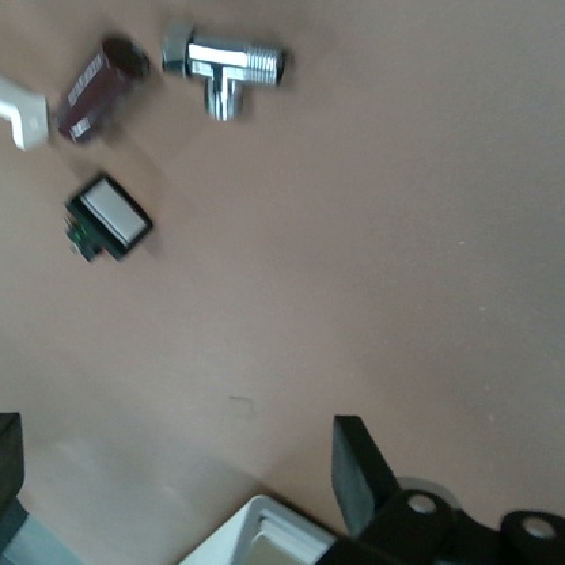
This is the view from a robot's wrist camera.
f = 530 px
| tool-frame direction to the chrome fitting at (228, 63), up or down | Up |
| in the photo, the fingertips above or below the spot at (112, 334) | Below |
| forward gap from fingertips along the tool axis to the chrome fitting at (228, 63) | 9.1 cm |
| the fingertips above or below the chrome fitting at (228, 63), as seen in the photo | Below |
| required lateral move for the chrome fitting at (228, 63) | Right |
